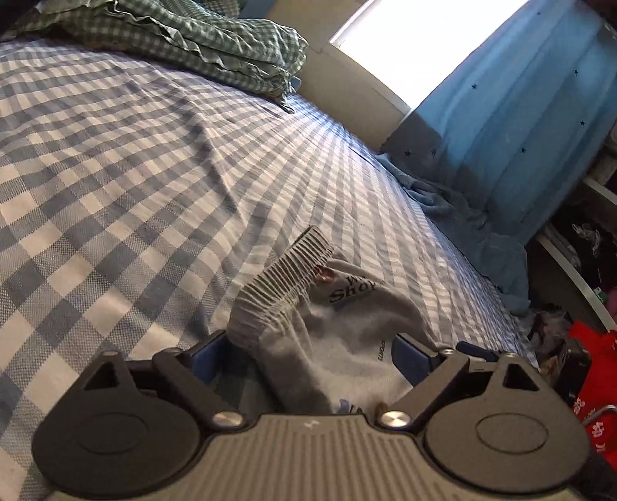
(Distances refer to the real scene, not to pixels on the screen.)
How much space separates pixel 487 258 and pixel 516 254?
18.2cm

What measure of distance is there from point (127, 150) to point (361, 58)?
1252mm

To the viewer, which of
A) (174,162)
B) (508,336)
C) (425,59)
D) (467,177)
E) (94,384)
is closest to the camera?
(94,384)

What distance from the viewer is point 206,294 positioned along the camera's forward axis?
160 millimetres

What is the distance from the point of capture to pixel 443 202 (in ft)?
3.410

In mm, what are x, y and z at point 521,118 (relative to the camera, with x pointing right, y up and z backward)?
(1058, 748, -1012)

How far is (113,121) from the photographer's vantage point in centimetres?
20.3

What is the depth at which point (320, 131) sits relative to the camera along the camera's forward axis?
740 millimetres

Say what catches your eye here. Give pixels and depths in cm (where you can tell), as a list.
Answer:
- blue checked bed sheet [135,174]: 18.3 cm
- red bag [594,385]

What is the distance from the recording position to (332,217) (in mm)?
366

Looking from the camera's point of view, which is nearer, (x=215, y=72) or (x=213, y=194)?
(x=213, y=194)

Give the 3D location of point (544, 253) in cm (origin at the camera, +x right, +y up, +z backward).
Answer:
(132.8, 7.4, -124.1)

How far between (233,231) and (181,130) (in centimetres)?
16.1

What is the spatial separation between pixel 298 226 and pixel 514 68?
1456 mm

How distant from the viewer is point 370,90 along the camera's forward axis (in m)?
1.081

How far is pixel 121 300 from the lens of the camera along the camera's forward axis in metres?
0.121

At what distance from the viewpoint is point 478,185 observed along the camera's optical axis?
4.109 ft

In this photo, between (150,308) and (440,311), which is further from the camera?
(440,311)
